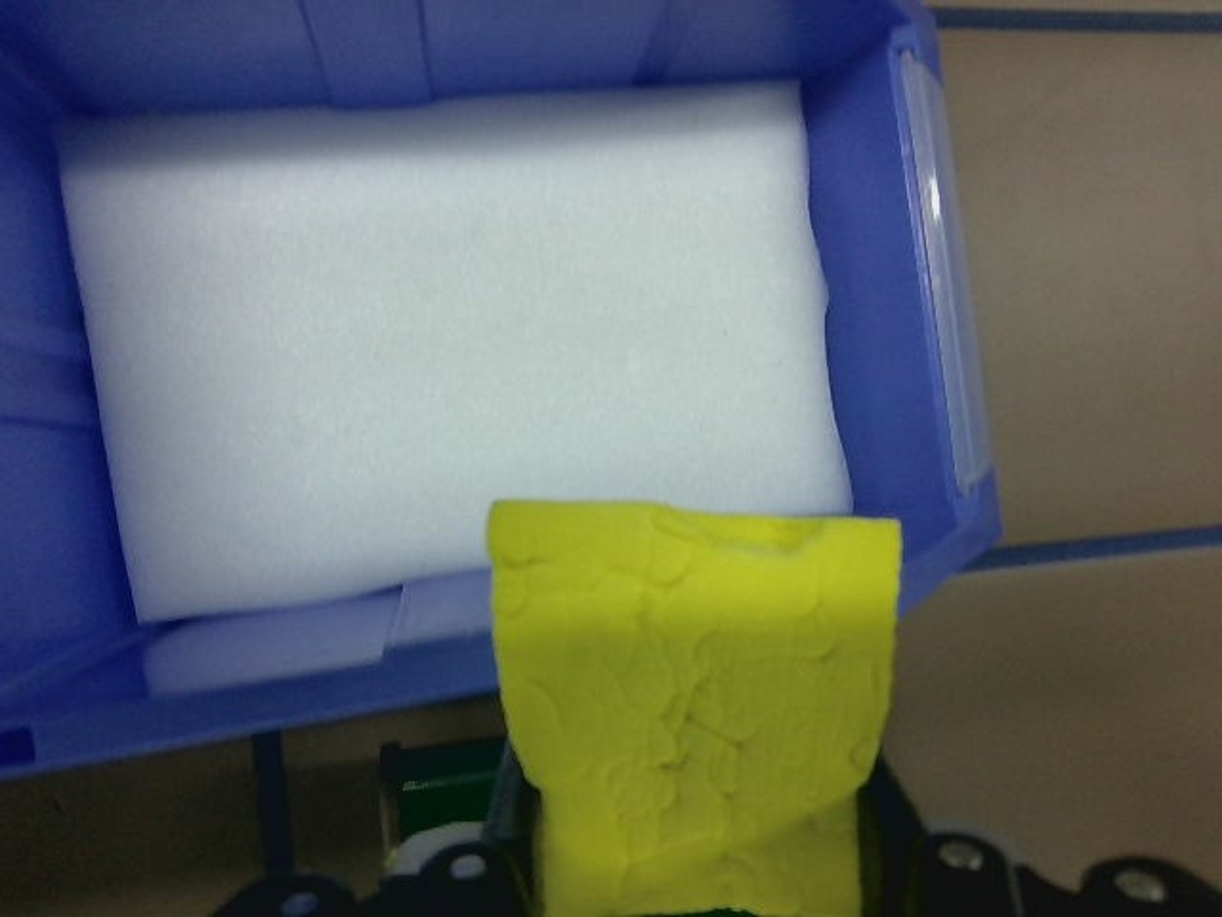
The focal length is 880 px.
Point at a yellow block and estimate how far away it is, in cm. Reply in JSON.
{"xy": [694, 660], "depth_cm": 13.4}
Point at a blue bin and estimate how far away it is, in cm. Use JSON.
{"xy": [100, 686], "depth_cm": 21.7}
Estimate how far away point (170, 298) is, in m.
0.285
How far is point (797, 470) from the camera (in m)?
0.325
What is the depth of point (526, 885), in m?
0.123
